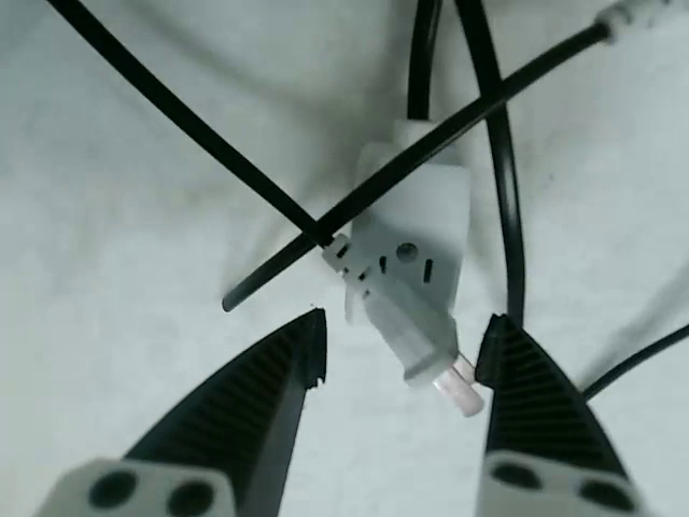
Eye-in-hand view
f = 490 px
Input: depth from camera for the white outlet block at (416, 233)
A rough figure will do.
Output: 13 centimetres
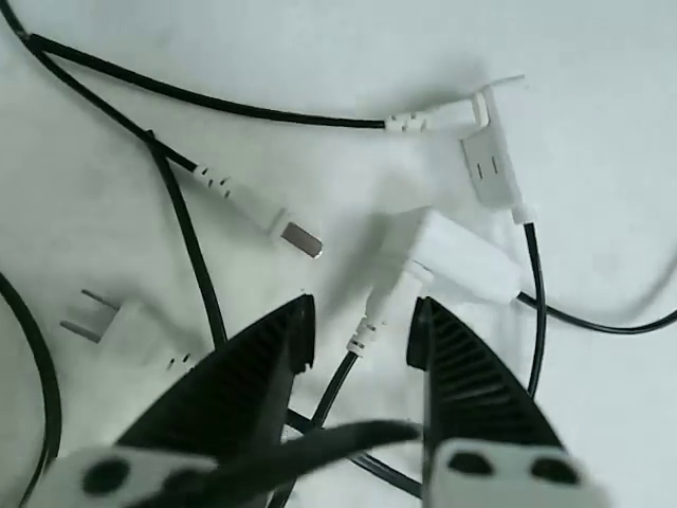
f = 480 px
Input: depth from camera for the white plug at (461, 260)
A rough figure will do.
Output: 18 centimetres
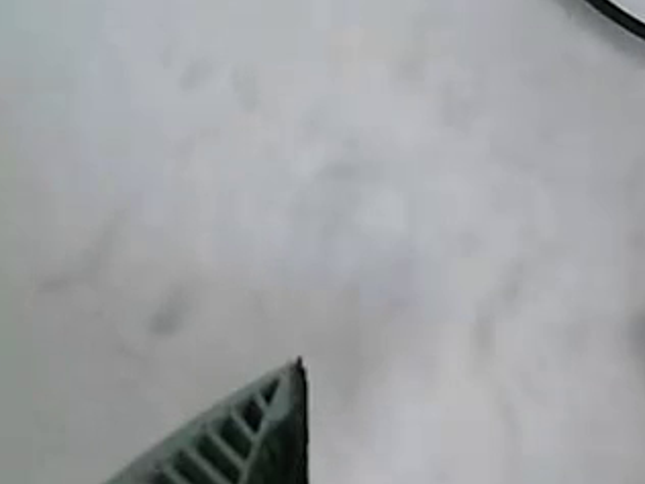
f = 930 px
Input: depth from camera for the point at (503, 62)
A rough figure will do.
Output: 19 centimetres
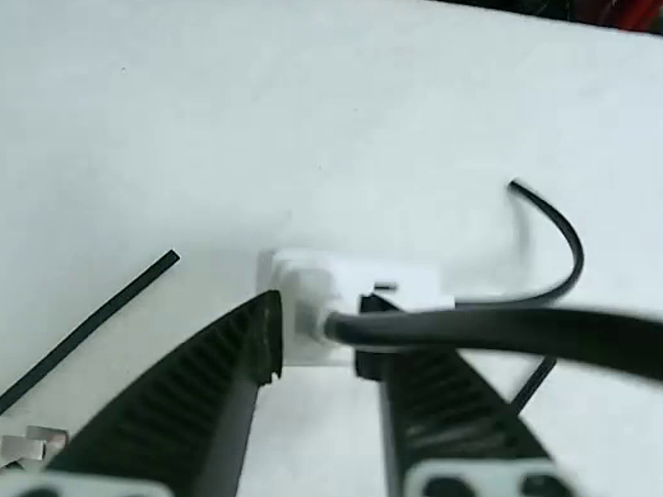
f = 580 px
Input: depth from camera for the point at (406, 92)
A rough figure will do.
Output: 27 centimetres
